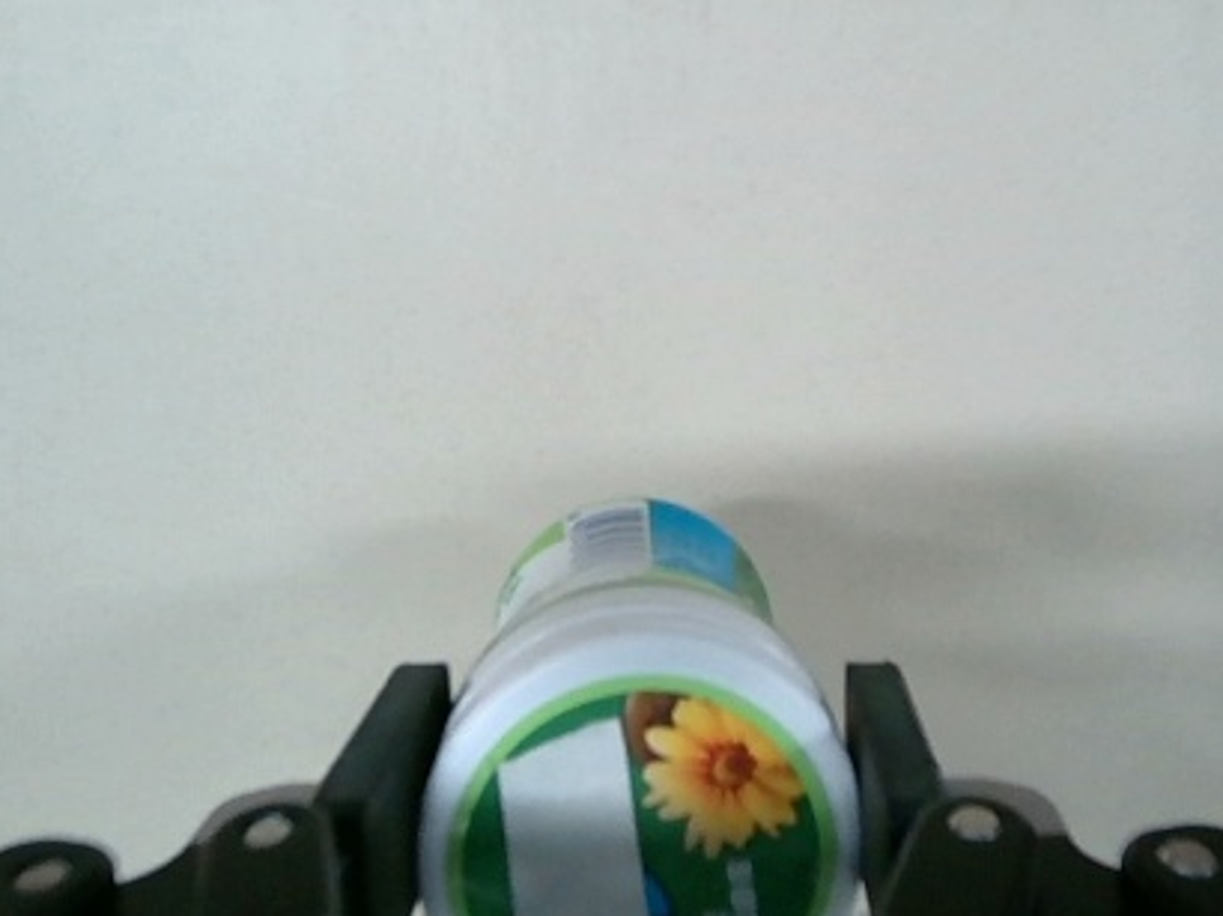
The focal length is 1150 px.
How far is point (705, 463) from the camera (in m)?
0.281
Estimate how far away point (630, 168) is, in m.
0.277
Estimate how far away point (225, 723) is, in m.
0.278
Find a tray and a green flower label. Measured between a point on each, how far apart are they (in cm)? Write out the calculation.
Tray: pixel (222, 278), depth ≈ 27.4 cm
Green flower label: pixel (645, 830), depth ≈ 13.3 cm
Gap across the image ≈ 13.0 cm
Depth gap = 27.4 - 13.3 = 14.1 cm
Straight-line distance = sqrt(gap across the image^2 + depth gap^2) = sqrt(13.0^2 + 14.1^2) = 19.2 cm
